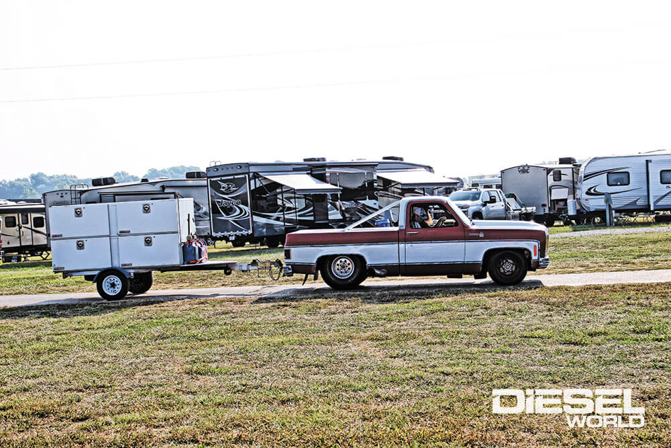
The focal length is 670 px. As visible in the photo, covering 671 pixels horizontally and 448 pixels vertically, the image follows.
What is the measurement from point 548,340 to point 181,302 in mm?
7235

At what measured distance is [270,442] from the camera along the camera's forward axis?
4965 mm

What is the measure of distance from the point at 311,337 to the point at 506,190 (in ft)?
94.6

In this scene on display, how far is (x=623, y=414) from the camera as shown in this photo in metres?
5.19

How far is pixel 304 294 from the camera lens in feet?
41.6

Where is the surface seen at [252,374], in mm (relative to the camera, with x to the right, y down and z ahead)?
(-854, 1549, 6867)

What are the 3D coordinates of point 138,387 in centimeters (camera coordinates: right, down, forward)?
(-194, 161, 657)

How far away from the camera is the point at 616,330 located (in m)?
7.94

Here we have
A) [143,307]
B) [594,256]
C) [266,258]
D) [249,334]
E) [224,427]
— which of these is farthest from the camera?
[266,258]

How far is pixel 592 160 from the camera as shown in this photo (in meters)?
30.3

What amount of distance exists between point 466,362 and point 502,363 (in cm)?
36

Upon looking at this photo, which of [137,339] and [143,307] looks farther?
[143,307]

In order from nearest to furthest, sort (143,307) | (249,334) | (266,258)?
1. (249,334)
2. (143,307)
3. (266,258)

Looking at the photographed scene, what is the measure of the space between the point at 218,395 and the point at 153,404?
0.58 metres

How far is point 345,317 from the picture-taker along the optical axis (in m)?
9.87

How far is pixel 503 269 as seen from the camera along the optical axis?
12594 mm

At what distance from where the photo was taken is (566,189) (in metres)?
33.1

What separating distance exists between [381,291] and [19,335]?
6.14 meters

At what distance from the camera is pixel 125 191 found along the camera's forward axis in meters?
26.8

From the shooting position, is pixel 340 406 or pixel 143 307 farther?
pixel 143 307

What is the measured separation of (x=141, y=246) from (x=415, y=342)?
7.29m

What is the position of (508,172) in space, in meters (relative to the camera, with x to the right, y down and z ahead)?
(9.21, -2.72, 35.50)

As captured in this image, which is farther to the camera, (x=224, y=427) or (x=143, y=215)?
(x=143, y=215)
